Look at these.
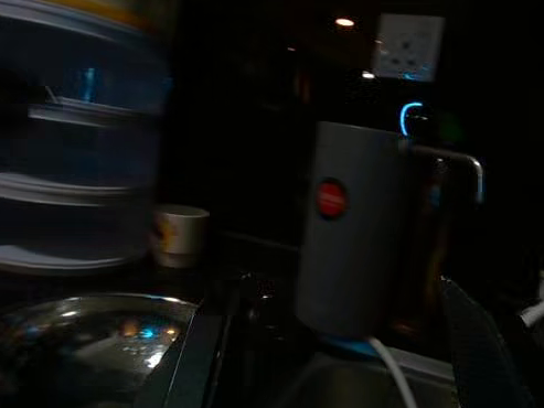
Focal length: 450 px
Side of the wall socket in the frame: right.
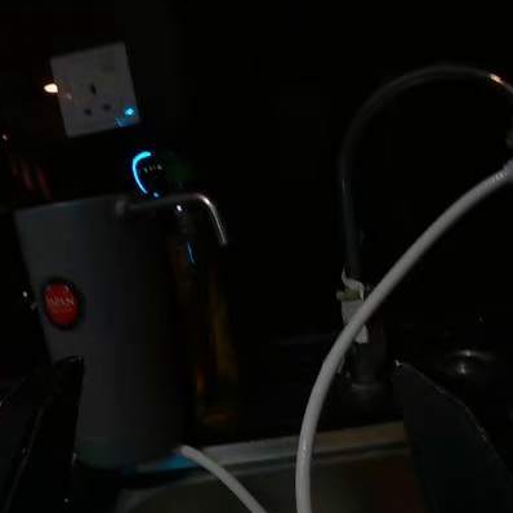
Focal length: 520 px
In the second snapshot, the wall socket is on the left.
